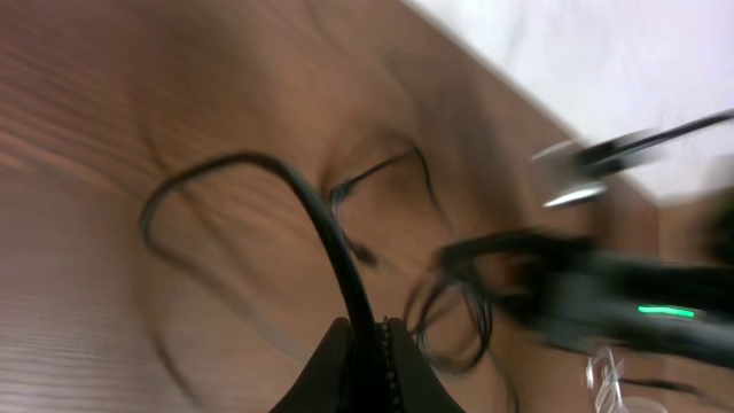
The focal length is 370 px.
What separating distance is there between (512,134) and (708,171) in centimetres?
52.6

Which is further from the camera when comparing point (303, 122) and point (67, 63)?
point (303, 122)

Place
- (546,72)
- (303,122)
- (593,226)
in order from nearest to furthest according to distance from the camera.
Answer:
1. (303,122)
2. (546,72)
3. (593,226)

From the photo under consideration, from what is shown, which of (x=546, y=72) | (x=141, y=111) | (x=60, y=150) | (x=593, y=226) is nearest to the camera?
(x=60, y=150)

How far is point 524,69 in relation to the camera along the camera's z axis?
1.903 ft

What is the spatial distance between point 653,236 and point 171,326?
3.522 ft

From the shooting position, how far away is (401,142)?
1.514 feet

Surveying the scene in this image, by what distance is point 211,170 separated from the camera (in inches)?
12.76

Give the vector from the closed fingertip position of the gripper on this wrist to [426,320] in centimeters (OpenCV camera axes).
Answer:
(6.9, 10.3, 35.2)

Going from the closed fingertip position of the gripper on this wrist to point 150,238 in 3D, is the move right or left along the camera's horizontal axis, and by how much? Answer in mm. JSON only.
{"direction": "left", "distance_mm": 171}

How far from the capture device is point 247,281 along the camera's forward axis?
0.330 metres

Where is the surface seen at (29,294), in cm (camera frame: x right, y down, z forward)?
(-22.7, 5.8, 24.6)

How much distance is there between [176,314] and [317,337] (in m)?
0.130

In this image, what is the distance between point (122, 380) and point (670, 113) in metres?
0.829

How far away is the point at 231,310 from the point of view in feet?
1.048

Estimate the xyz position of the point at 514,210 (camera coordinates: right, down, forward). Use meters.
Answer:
(0.227, 0.005, 0.583)

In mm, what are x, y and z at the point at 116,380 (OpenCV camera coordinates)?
(-183, 125, 267)

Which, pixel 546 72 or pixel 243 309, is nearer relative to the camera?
pixel 243 309

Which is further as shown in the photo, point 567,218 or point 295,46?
point 567,218

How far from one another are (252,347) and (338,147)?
0.705ft

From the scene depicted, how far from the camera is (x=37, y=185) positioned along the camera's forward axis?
255 mm

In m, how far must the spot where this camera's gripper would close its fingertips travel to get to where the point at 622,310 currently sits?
0.201

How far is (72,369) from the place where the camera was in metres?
0.254

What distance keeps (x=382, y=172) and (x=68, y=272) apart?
11.84 inches

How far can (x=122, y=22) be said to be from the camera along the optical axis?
0.976 feet

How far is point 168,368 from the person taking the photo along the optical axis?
286 millimetres

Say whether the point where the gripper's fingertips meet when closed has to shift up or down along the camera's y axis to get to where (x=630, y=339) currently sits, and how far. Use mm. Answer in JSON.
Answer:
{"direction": "down", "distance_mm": 47}
